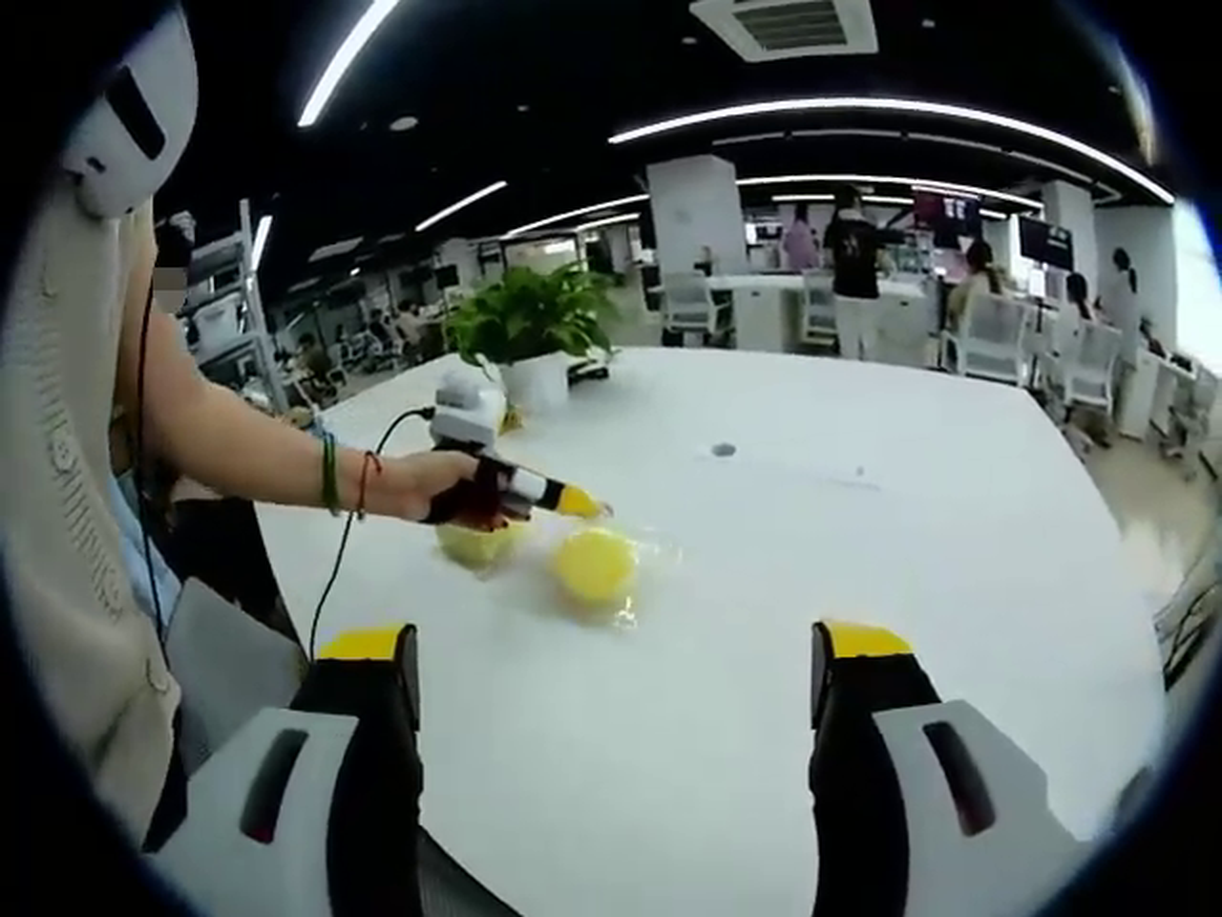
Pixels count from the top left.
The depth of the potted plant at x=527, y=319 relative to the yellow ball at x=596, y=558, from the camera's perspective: farther.
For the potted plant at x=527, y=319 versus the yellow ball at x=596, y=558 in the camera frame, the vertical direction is up.
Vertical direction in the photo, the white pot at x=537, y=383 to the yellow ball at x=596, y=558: down.
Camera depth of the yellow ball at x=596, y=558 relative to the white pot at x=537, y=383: closer.
